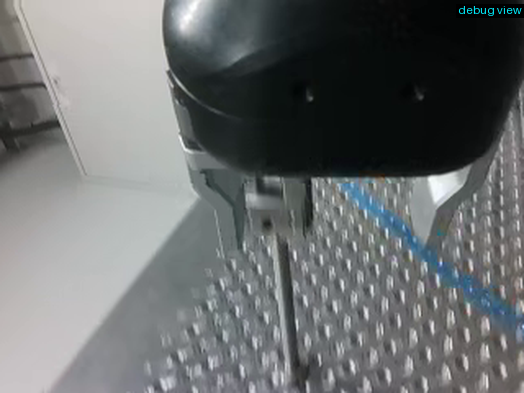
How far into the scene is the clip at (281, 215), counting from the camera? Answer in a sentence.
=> From the viewpoint of this photo, the clip at (281, 215) is 20.9cm away.
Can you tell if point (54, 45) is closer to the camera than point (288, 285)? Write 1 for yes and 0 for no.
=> 0
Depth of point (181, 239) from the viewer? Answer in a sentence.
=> The distance from the camera to point (181, 239) is 39.3cm.
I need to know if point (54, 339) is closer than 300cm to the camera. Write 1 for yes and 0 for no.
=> 1
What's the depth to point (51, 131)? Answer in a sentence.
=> The camera sees point (51, 131) at a depth of 216.9cm.
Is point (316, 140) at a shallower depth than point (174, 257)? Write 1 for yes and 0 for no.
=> 1
